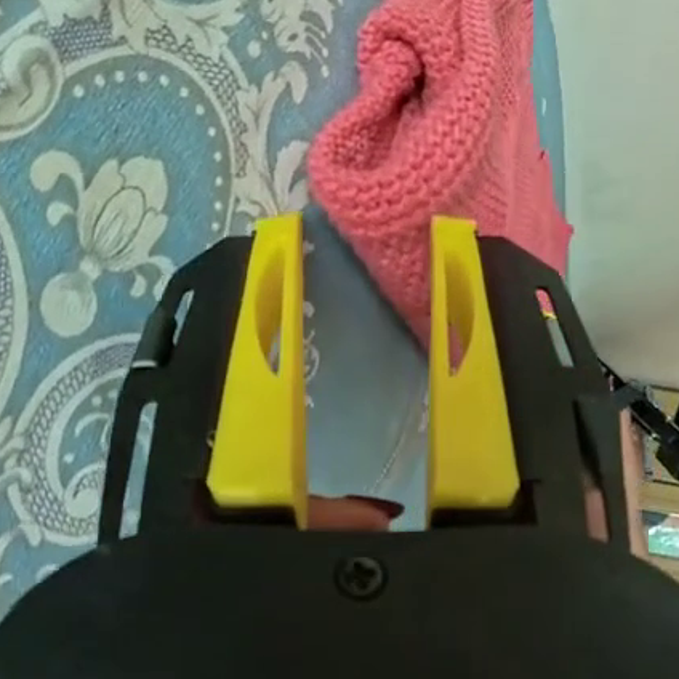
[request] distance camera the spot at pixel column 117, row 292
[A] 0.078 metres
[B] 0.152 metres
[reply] B
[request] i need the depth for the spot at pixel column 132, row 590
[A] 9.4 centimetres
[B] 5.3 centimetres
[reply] B
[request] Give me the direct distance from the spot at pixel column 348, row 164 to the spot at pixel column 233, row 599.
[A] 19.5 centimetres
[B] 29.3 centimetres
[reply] A
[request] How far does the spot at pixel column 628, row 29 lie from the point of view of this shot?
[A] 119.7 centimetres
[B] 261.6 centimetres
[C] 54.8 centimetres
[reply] C
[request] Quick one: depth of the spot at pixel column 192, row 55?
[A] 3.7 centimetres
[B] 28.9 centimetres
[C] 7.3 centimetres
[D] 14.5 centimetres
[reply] D
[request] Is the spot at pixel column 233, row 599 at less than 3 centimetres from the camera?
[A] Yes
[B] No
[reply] B
